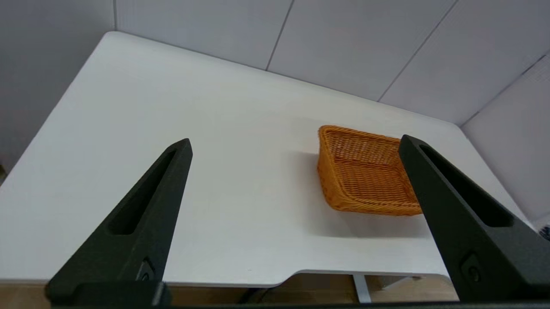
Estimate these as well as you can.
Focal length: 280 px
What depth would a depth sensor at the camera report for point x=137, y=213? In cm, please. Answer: It's 8.6 cm away.
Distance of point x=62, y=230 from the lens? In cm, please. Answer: Estimated at 36.3 cm.
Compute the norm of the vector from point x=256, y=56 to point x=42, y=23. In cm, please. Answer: I get 50.9 cm.
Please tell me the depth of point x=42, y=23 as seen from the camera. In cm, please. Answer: Approximately 64.8 cm.
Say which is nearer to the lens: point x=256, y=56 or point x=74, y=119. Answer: Point x=74, y=119 is closer.
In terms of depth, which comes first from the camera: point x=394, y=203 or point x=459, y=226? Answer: Looks like point x=459, y=226.
